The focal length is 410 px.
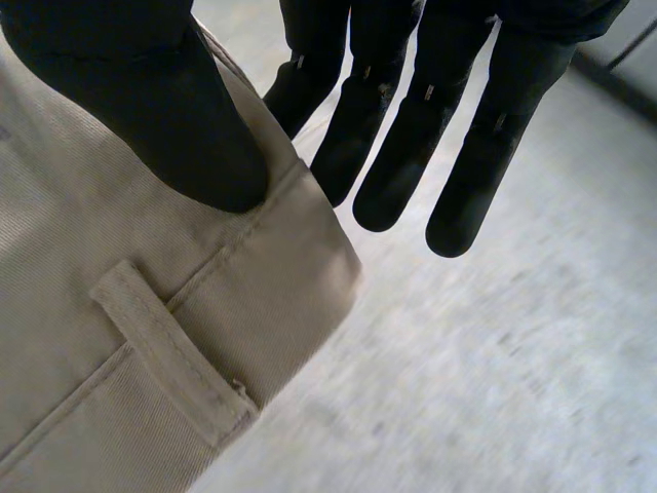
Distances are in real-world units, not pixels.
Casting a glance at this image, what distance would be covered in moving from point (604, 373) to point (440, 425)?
0.275m

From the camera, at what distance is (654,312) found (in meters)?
0.650

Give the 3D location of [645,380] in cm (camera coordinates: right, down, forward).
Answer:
(47.9, 20.6, 59.9)

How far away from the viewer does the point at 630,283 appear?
2.183 feet

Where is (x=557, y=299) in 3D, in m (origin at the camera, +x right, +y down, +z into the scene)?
(0.366, 0.088, 0.630)

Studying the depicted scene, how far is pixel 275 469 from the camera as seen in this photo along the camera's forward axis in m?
0.453

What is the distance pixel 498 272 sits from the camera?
24.84 inches

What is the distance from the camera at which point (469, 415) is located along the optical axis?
0.537 metres

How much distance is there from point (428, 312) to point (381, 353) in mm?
96

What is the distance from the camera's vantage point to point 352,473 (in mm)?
475

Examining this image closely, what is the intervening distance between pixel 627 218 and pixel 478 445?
50.4 centimetres

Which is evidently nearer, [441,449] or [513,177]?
[441,449]

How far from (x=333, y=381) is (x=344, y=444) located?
7.4 cm

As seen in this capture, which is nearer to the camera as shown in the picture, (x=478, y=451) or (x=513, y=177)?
(x=478, y=451)

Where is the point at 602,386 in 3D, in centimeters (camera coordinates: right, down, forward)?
(40.4, 20.9, 58.4)

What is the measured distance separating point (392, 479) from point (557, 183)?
57.2 cm

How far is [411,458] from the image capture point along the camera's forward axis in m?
0.500

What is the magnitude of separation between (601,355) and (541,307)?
11.0 cm

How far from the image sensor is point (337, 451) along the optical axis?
1.581 feet

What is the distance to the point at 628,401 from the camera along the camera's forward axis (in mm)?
581
